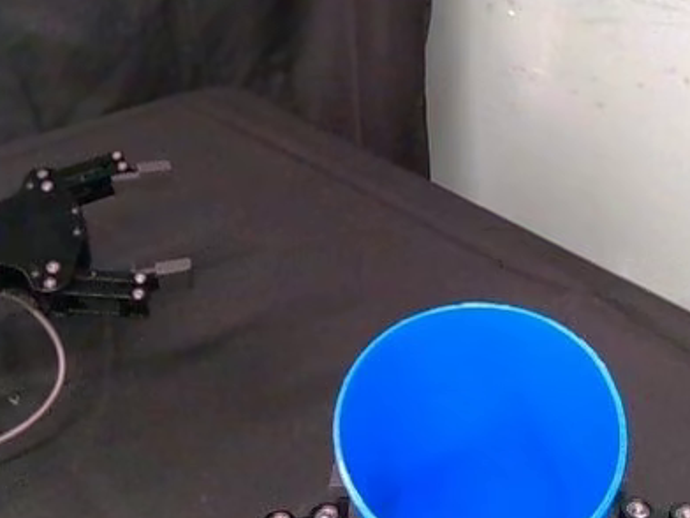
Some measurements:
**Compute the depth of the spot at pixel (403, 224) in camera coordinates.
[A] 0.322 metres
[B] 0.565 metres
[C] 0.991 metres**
B

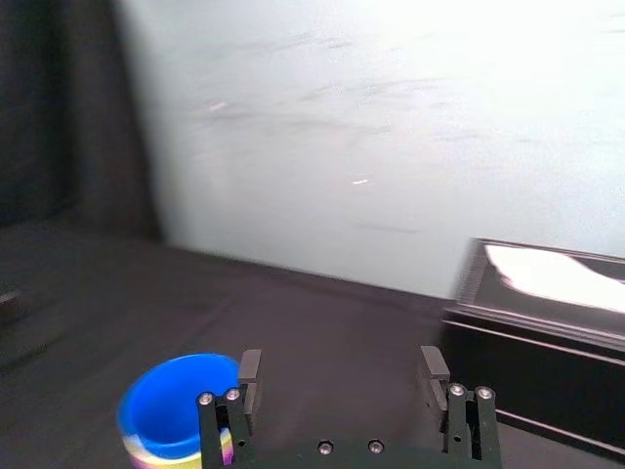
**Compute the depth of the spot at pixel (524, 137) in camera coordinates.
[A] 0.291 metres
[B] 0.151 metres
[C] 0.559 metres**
C

